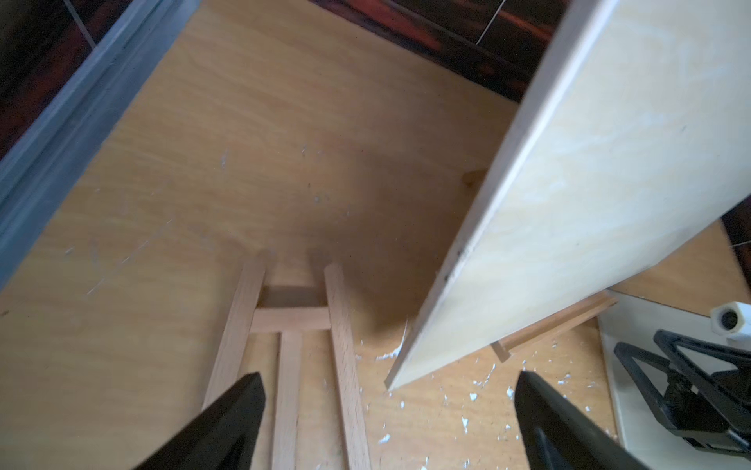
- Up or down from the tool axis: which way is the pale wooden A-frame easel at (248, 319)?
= down
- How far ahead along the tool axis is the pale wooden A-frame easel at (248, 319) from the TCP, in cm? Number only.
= 10.2
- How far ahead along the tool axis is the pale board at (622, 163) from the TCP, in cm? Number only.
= 4.1
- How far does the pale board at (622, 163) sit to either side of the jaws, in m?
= 0.093 to the right
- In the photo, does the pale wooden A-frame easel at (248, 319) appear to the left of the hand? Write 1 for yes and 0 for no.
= 1
